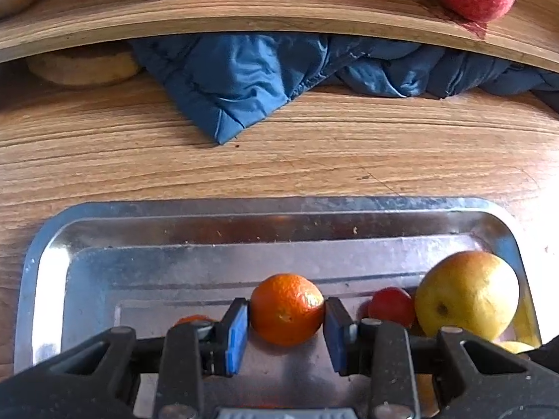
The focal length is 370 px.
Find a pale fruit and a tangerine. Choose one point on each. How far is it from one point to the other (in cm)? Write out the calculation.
Pale fruit: at (471, 291), depth ≈ 14.6 cm
Tangerine: at (286, 305), depth ≈ 13.9 cm
Gap across the image ≈ 8.2 cm
Depth gap = 14.6 - 13.9 = 0.7 cm
Distance = sqrt(gap across the image^2 + depth gap^2) = sqrt(8.2^2 + 0.7^2) = 8.2 cm
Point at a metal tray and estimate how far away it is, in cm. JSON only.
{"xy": [143, 264], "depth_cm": 18.3}
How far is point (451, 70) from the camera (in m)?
0.26
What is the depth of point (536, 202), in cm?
24.2
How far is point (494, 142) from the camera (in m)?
0.26
